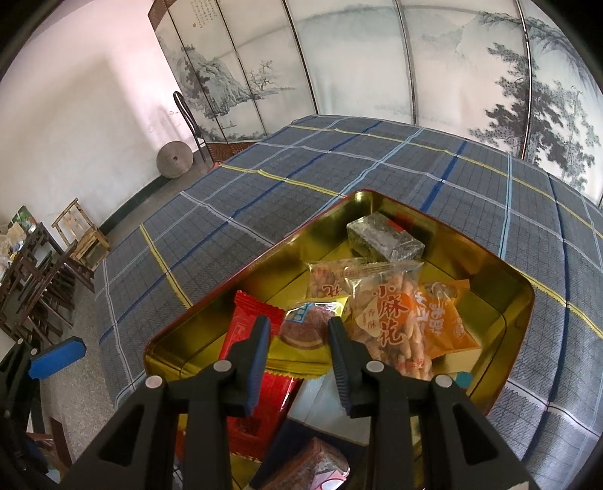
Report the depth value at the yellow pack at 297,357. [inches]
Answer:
4.3in
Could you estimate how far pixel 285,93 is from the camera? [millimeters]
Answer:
1037mm
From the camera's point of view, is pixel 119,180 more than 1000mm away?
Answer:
yes
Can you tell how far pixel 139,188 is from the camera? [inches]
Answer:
90.8in
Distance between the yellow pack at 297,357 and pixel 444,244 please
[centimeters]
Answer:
14.1cm
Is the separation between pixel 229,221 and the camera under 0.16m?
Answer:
no
